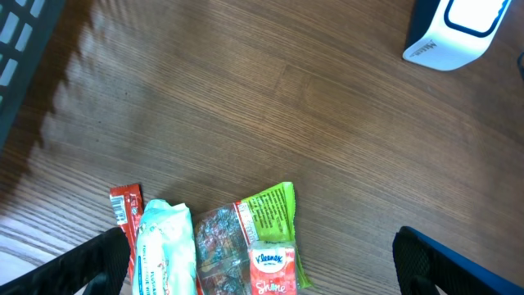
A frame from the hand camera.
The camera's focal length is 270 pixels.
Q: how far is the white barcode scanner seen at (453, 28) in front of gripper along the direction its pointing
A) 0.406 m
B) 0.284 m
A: B
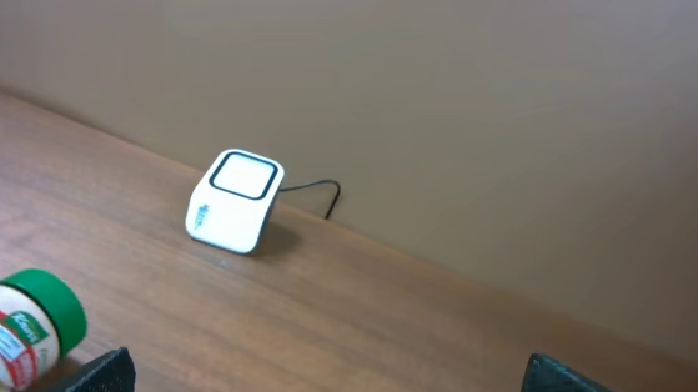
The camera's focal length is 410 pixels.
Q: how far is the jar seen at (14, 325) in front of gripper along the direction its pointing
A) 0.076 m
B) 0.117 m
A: B
